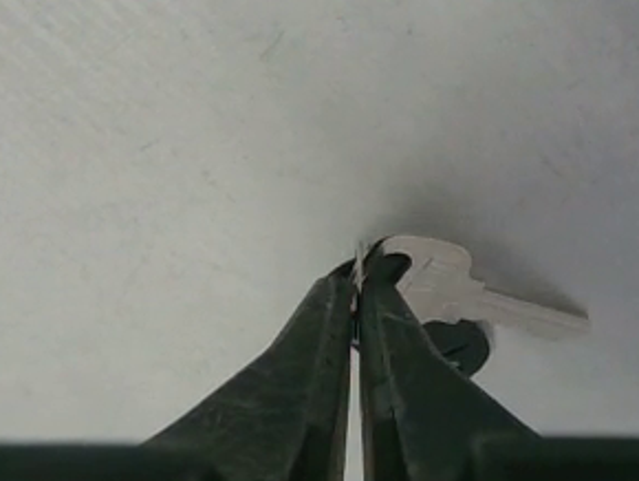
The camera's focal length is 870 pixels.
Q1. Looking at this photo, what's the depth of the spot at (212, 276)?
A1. around 18.3 cm

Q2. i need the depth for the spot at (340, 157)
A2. around 15.8 cm

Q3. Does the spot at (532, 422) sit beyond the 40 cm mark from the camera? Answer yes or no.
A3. no

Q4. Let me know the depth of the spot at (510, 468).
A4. around 3.4 cm

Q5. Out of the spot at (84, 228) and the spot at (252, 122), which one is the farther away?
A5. the spot at (84, 228)

